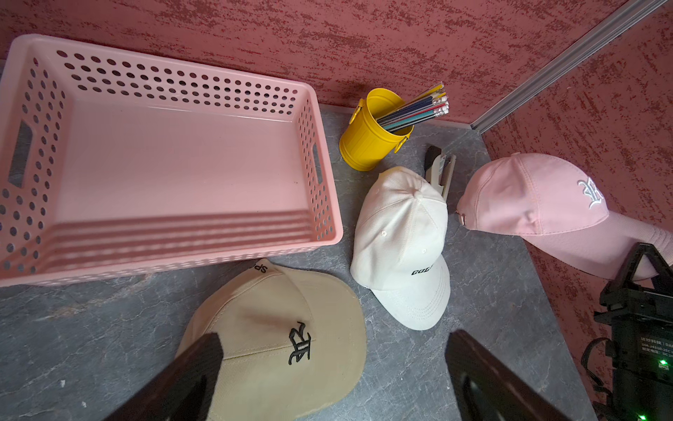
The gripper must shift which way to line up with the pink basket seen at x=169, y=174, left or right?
left

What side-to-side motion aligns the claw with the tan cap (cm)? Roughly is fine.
6 cm left

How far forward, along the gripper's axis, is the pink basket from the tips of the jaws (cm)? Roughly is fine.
26 cm

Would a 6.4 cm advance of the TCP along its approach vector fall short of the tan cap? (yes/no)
yes

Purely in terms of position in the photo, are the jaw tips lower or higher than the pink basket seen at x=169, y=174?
lower

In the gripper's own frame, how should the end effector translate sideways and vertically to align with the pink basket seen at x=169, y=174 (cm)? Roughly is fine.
23 cm left; 2 cm down

